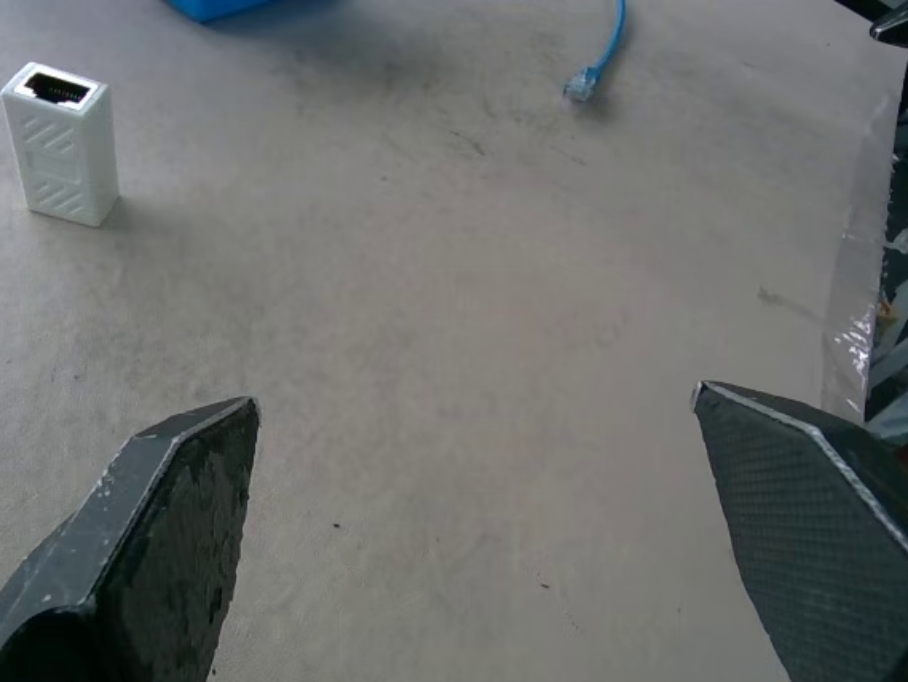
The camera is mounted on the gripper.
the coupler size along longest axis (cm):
4.2
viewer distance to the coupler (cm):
17.0
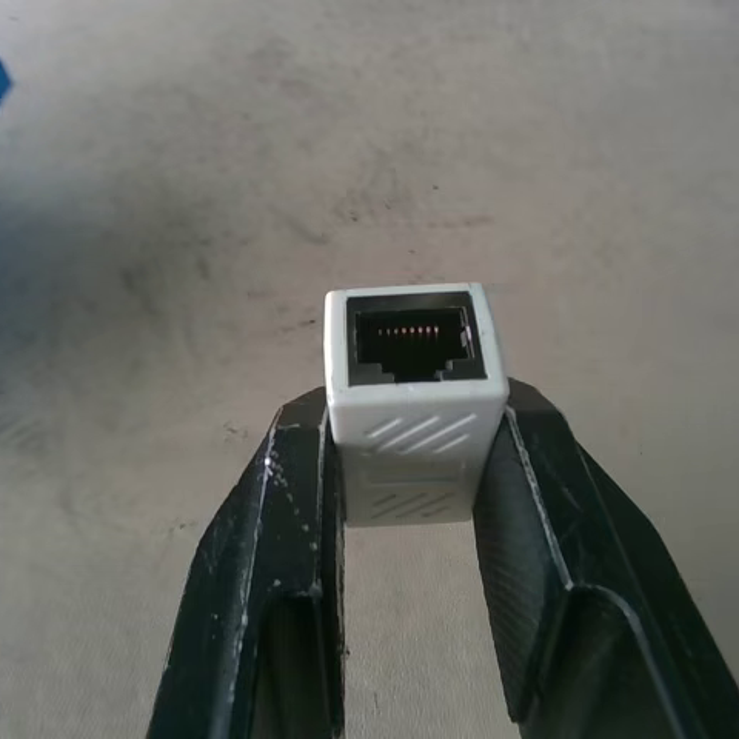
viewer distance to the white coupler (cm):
7.5
